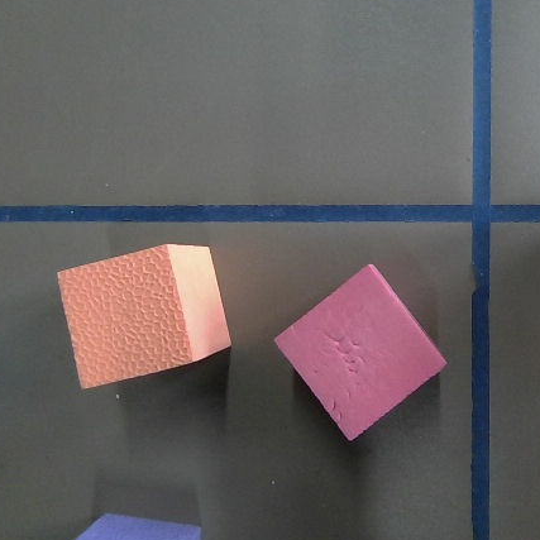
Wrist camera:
What's the actual width across the orange cube (mm)? -> Roughly 80 mm.
